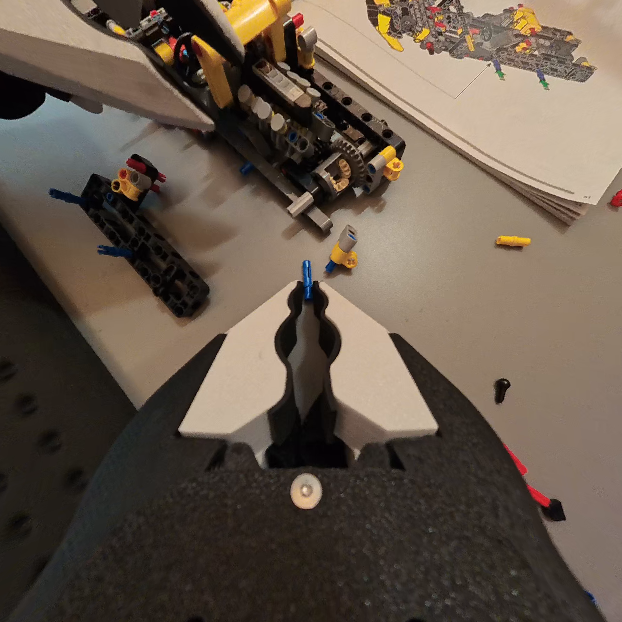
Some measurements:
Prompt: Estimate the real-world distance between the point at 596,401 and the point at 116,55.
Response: approximately 24.8 centimeters

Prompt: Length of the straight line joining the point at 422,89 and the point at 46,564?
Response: approximately 32.5 centimeters

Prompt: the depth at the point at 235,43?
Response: approximately 9.8 centimeters

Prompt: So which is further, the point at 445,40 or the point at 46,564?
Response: the point at 445,40

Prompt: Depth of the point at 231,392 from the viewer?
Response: approximately 7.4 centimeters

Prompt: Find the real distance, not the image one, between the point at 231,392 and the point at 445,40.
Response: approximately 27.7 centimeters

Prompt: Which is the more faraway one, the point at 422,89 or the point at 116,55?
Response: the point at 422,89

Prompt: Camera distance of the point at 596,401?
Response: approximately 13.5 centimeters

